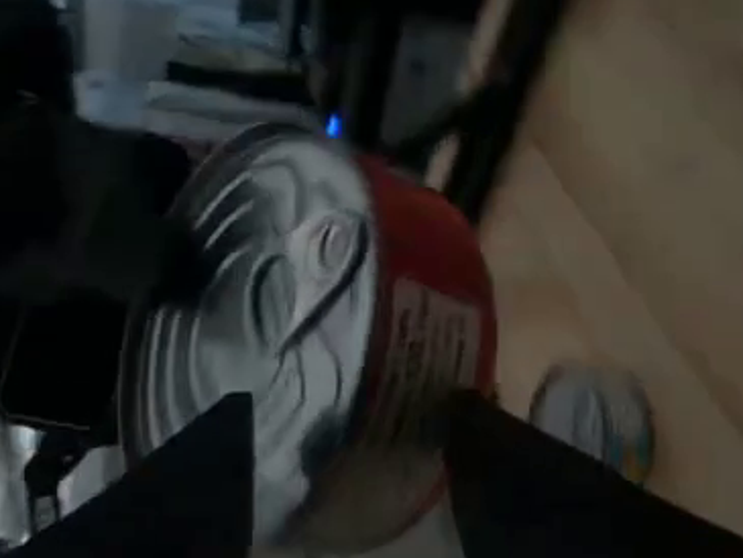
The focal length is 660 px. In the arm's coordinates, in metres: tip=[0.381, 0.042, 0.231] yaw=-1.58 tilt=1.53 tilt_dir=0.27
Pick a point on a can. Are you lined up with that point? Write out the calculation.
Can: at (286, 314)
Spot straight below the gripper: (351, 408)
Gap right in the image ≈ 0.004 m
Gap up in the image ≈ 0.018 m
Image right, in the arm's axes = (cos(yaw), sin(yaw)) = (cos(-1.58), sin(-1.58)) = (-0.009, -1.000)
Image up, in the arm's axes = (-sin(yaw), cos(yaw)) = (1.000, -0.009)
Move = gap right × image right + gap up × image up = 0.004 × (-0.009, -1.000) + 0.018 × (1.000, -0.009) = (0.018, -0.004) m
Target = tip + move = (0.381, 0.042) + (0.018, -0.004) = (0.399, 0.038) m
Length of the move = √(0.018² + (-0.004)²) = 0.018 m
Lined up (within 0.02 m)? 0.018 < 0.02, so yes
